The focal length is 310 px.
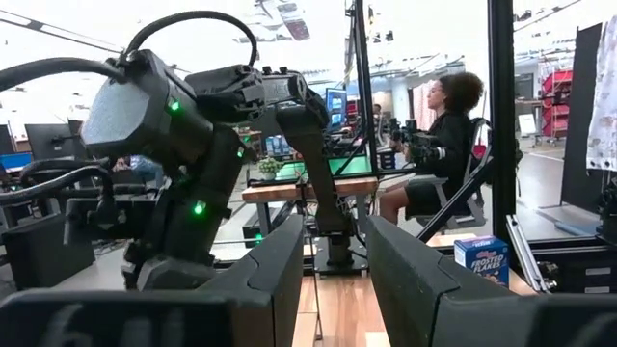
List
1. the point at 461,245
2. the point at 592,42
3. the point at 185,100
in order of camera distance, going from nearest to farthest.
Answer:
the point at 185,100, the point at 461,245, the point at 592,42

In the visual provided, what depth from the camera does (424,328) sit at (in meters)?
0.07

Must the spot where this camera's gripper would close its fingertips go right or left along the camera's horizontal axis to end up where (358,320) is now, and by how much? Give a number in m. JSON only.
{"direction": "right", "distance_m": 0.076}

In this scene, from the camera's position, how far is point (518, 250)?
643 millimetres

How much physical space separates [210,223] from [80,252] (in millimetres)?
3494

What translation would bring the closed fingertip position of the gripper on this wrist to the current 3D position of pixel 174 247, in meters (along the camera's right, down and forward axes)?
(-0.120, 0.038, 0.141)

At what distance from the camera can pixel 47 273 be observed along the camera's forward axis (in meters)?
2.62

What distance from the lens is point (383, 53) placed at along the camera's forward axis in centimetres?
469.6

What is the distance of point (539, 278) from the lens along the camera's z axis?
60.0 cm

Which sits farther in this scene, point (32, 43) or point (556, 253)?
point (32, 43)

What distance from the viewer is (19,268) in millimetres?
2566

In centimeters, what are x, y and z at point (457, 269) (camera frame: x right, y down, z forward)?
(3.2, 2.0, 6.8)

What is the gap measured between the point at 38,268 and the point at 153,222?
3221 mm

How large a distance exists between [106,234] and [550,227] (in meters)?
3.42

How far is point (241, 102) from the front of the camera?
0.948 feet

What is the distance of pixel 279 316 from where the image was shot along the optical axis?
6.3 centimetres

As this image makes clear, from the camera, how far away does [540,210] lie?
3.15 metres

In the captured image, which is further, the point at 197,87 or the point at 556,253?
the point at 556,253

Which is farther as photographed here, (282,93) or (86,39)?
(86,39)

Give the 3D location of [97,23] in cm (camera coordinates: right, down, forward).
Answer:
(-253.4, -181.7, 367.9)

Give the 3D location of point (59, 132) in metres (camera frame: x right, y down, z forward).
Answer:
(-2.891, -0.501, 3.553)

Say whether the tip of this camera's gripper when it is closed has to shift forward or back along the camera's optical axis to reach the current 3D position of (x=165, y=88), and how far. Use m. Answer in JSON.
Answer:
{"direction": "forward", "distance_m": 0.106}

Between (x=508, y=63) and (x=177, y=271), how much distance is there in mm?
670

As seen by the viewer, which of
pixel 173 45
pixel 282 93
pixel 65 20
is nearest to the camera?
pixel 282 93

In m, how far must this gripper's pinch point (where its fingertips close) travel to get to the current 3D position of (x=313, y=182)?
0.53

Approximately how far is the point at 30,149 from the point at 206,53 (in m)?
2.49

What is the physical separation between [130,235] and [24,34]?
4852mm
